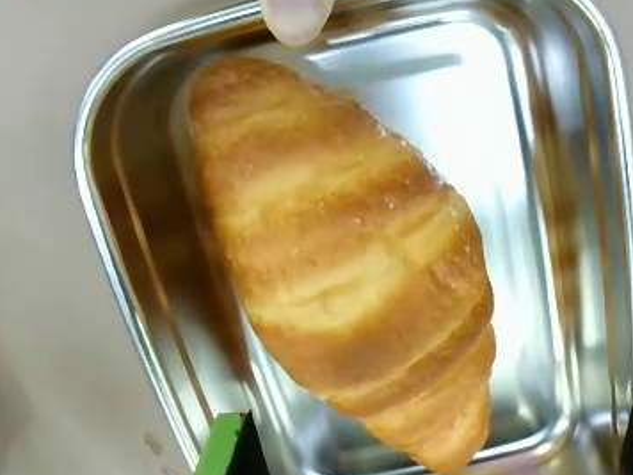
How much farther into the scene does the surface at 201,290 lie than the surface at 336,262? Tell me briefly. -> Looks like 3.4 centimeters.
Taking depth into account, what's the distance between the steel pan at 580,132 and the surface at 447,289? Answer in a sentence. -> That's roughly 5.5 centimeters.
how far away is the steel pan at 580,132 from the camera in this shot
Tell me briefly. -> About 15.8 centimeters from the camera.
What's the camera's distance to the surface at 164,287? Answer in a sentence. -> The depth is 17.1 centimeters.
